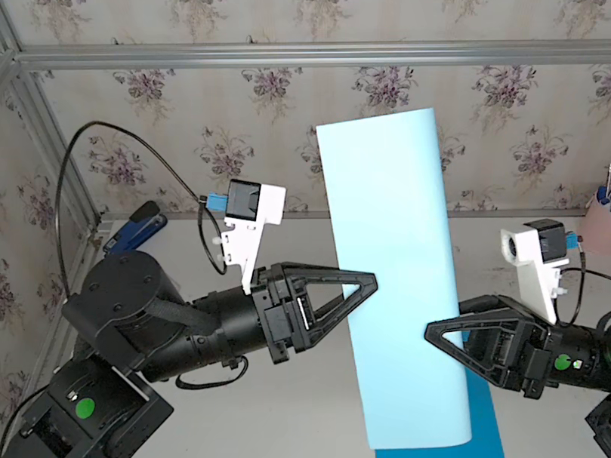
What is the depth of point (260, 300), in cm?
41.8
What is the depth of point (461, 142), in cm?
114.6
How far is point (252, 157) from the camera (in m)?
1.160
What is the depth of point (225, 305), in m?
0.446
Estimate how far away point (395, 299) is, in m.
0.505
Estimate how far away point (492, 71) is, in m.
1.033
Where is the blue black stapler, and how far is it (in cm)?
(142, 225), 116.3 cm
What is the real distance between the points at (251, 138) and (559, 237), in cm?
78.3
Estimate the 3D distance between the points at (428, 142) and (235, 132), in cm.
75.3
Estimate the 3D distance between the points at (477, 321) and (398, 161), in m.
0.150
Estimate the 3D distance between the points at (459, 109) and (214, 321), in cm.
81.3
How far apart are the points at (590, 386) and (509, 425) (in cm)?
44.3
